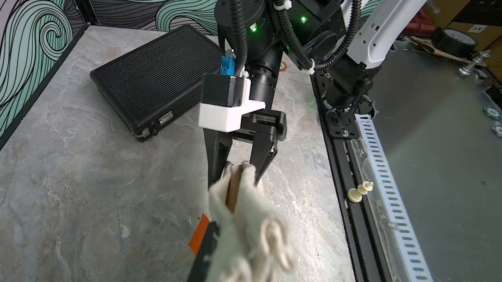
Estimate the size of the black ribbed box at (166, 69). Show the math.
Physical span ≈ 29.1 cm
Edges: (114, 109), (208, 38)
Apparent span = √((208 - 114)² + (109 - 38)²) = 118 px
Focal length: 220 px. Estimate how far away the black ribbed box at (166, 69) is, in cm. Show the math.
Depth = focal length · physical span / apparent span = 220 · 29.1 / 118 = 54.3 cm
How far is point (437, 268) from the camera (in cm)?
36.6
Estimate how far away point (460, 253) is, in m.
0.38
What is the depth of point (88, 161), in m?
0.45
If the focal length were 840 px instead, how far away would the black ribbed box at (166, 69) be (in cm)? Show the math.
Depth = focal length · physical span / apparent span = 840 · 29.1 / 118 = 207.2 cm
